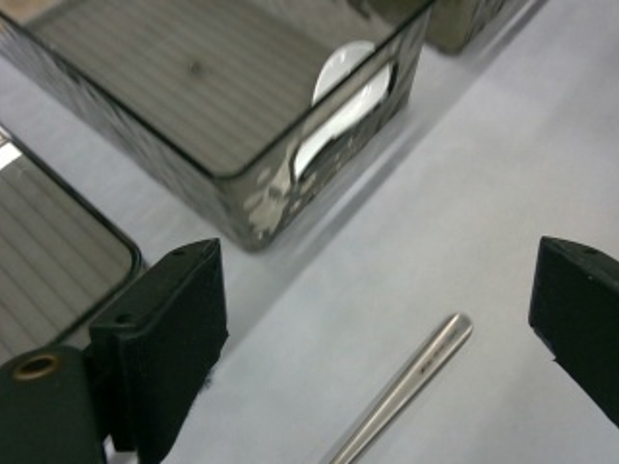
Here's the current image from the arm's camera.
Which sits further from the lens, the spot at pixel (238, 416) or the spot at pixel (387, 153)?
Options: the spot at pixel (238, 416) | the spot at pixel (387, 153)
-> the spot at pixel (387, 153)
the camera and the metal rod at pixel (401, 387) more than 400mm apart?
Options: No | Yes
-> No
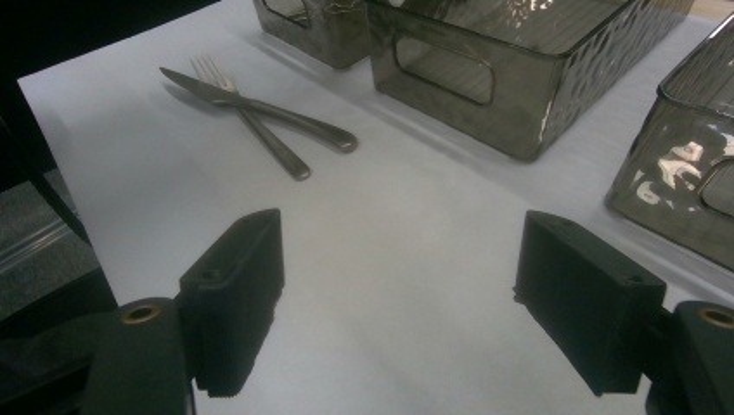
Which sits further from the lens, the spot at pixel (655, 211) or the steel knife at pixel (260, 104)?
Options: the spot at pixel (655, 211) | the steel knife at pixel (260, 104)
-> the steel knife at pixel (260, 104)
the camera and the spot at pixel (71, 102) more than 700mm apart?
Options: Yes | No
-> No
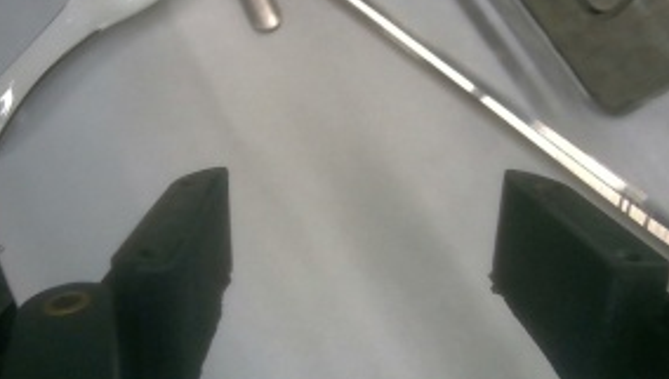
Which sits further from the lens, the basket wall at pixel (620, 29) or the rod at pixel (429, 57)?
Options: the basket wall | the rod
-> the rod
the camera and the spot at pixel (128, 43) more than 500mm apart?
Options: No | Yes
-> No
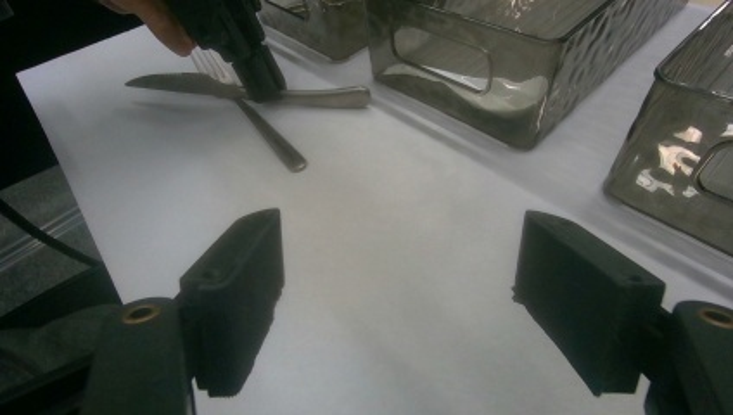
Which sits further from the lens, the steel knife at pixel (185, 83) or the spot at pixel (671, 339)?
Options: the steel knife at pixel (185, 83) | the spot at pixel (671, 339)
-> the steel knife at pixel (185, 83)
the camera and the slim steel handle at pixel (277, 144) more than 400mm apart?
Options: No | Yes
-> No
